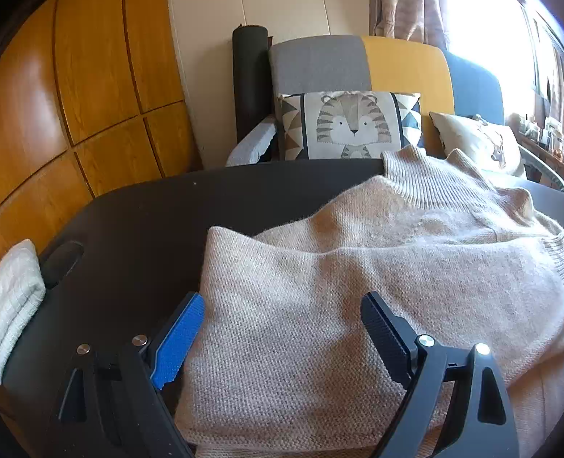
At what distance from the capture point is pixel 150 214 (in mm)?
302

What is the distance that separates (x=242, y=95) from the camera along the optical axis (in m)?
0.796

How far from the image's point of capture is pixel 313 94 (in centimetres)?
65.3

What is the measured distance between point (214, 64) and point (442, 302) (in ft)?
4.053

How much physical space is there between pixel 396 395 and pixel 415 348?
0.129 ft

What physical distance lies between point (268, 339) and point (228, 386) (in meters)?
0.036

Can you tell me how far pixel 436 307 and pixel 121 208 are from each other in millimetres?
477

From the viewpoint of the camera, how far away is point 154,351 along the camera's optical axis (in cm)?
6.4

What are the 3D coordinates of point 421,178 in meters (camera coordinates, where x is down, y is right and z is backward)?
(-0.065, 0.175, -0.236)

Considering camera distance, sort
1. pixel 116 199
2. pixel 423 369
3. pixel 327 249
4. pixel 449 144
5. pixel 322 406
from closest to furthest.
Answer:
pixel 423 369
pixel 322 406
pixel 327 249
pixel 116 199
pixel 449 144

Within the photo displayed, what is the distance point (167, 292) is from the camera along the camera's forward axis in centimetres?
18.2

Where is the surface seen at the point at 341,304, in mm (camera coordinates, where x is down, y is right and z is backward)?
(46, 36, -127)

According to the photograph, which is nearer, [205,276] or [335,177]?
[205,276]

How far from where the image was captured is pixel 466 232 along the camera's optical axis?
6.10 inches

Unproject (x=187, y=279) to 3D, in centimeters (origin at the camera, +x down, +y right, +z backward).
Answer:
(4.7, -8.8, -19.0)

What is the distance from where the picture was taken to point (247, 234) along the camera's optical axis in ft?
0.739

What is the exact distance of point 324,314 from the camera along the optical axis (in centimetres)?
12.5

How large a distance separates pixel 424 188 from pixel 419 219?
0.203 feet

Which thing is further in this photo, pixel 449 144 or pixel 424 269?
pixel 449 144

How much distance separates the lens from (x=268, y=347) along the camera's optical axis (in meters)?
0.111

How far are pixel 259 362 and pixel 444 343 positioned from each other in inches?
4.12

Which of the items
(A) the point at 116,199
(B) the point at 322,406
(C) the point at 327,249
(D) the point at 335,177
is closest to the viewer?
(B) the point at 322,406

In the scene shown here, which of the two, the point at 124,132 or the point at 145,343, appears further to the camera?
the point at 124,132
